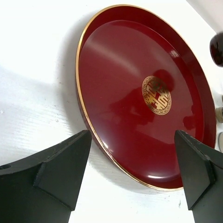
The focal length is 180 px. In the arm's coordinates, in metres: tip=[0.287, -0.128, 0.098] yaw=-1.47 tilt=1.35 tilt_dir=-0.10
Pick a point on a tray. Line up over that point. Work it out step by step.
Tray: pixel (117, 69)
Spot straight below the gripper: (97, 146)
Offset right in the image ≈ 0.031 m
Offset up in the image ≈ 0.121 m
Image right, in the arm's axes = (cos(yaw), sin(yaw)) = (cos(-1.47), sin(-1.47)) = (0.101, -0.995)
Image up, in the arm's axes = (-sin(yaw), cos(yaw)) = (0.995, 0.101)
Move = offset right × image right + offset up × image up = 0.031 × (0.101, -0.995) + 0.121 × (0.995, 0.101) = (0.124, -0.019) m
New position = tip + move = (0.287, -0.128) + (0.124, -0.019) = (0.411, -0.147) m
Distance to move = √(0.124² + (-0.019)²) = 0.125 m
Already lined up (within 0.02 m)? 0.125 ≥ 0.02, so no
